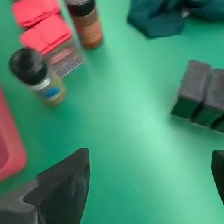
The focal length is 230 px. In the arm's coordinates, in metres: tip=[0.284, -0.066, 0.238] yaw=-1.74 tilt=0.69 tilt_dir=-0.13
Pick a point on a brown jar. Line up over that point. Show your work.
Brown jar: pixel (85, 21)
Going straight down, the gripper lands at: (143, 185)
Error right in the picture ≈ -0.085 m
Error up in the picture ≈ 0.231 m
Picture right, in the arm's axes = (cos(yaw), sin(yaw)) = (cos(-1.74), sin(-1.74)) = (-0.168, -0.986)
Picture up, in the arm's axes = (-sin(yaw), cos(yaw)) = (0.986, -0.168)
Move = error right × picture right + error up × picture up = -0.085 × (-0.168, -0.986) + 0.231 × (0.986, -0.168) = (0.242, 0.045) m
Goal = tip + move = (0.284, -0.066) + (0.242, 0.045) = (0.526, -0.021) m
Distance to move = √(0.242² + 0.045²) = 0.246 m
Already lined up (within 0.02 m)? 0.246 ≥ 0.02, so no
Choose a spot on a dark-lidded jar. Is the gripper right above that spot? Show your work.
Dark-lidded jar: pixel (37, 75)
Going straight down, the gripper lands at: (143, 185)
Error right in the picture ≈ -0.134 m
Error up in the picture ≈ 0.126 m
Picture right, in the arm's axes = (cos(yaw), sin(yaw)) = (cos(-1.74), sin(-1.74)) = (-0.168, -0.986)
Picture up, in the arm's axes = (-sin(yaw), cos(yaw)) = (0.986, -0.168)
Move = error right × picture right + error up × picture up = -0.134 × (-0.168, -0.986) + 0.126 × (0.986, -0.168) = (0.147, 0.111) m
Goal = tip + move = (0.284, -0.066) + (0.147, 0.111) = (0.431, 0.045) m
Distance to move = √(0.147² + 0.111²) = 0.184 m
Lined up (within 0.02 m)? 0.184 ≥ 0.02, so no
